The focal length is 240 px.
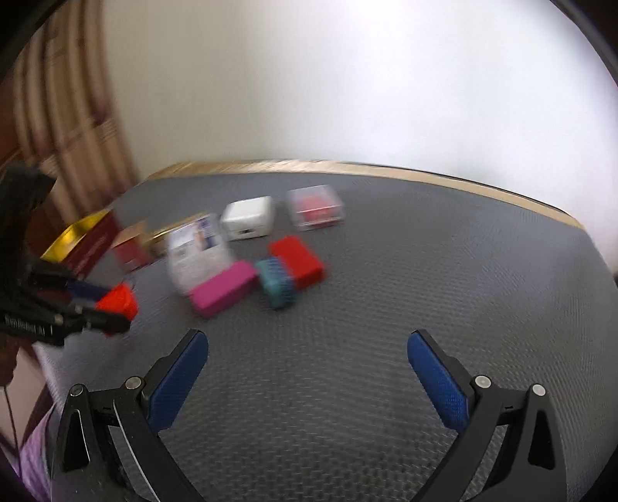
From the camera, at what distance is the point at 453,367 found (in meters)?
0.07

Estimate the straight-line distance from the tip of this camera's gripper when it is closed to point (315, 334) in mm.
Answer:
35

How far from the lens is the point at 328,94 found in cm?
35.9

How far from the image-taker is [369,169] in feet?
1.26

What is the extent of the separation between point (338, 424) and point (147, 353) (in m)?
0.16

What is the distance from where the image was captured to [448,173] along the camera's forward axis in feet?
1.21

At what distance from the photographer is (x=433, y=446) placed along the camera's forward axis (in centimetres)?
9.2

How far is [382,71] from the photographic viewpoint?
28.9cm

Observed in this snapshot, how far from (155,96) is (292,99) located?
45.4 cm

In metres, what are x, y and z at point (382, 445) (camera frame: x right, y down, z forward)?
(0.042, 0.098, 0.100)

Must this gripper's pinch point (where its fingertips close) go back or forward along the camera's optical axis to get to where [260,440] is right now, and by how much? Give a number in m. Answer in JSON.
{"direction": "back", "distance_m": 0.021}

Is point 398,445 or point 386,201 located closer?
point 398,445

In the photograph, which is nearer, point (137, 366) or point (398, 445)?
point (398, 445)

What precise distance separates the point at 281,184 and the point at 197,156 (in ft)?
1.25

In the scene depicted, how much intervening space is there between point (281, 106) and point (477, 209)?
1.337 feet

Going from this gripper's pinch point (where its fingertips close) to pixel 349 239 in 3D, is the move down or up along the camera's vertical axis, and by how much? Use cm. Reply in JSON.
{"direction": "up", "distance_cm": 6.4}

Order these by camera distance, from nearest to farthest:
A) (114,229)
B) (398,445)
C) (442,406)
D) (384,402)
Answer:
1. (442,406)
2. (398,445)
3. (384,402)
4. (114,229)

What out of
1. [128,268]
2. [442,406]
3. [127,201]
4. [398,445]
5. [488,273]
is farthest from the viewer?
[127,201]

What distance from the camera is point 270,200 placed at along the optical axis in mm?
325

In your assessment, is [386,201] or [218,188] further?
[218,188]

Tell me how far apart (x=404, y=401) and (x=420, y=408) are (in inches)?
0.45

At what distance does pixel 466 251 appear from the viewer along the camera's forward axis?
208 millimetres

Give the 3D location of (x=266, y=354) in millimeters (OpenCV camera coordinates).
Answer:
(-28, 59, 153)

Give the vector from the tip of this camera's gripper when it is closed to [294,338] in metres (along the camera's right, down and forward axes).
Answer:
(-0.010, 0.014, 0.032)

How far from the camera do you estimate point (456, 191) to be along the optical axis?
1.020 feet

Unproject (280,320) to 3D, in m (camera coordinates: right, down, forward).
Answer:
(-0.020, 0.040, 0.174)

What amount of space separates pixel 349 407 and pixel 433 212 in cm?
24.9
